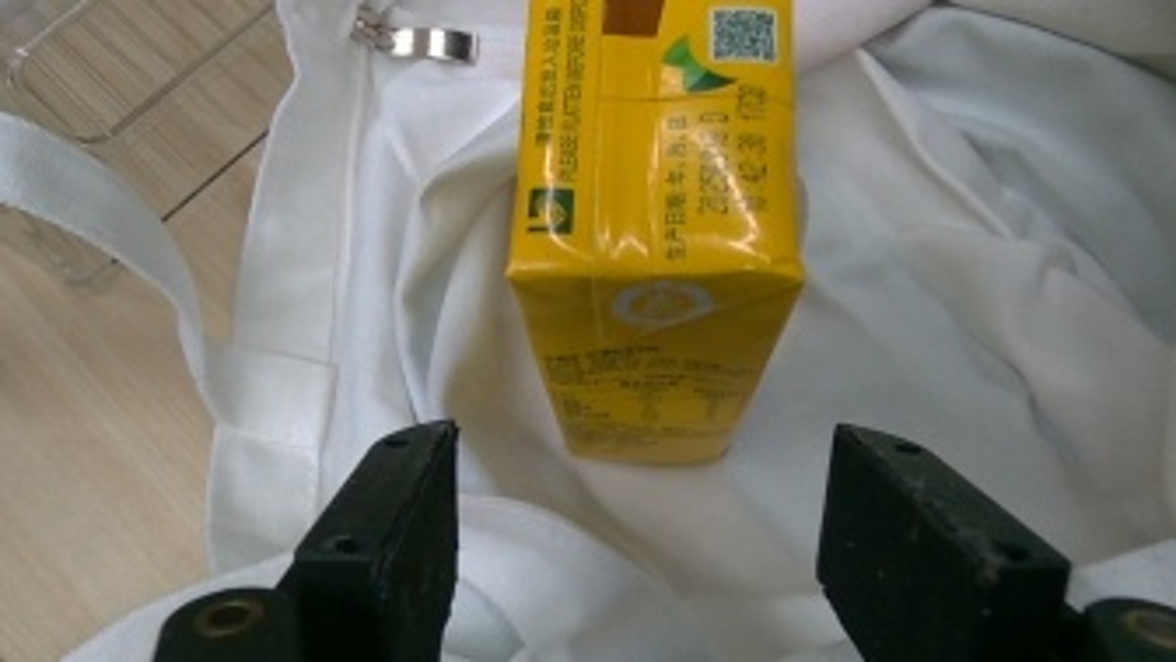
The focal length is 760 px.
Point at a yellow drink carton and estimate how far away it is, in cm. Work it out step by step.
Pixel: (659, 225)
Edges: (512, 232), (799, 232)
Span in the image = 799 - 512 = 287 px
Real span ≈ 3.8 cm
Depth = focal length * real span / span in the image = 760 * 3.8 / 287 = 10.1 cm
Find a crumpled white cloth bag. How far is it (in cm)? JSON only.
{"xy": [1016, 264], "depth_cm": 18.9}
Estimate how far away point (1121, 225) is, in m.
0.191
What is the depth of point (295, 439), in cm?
20.1
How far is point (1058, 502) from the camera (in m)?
0.183
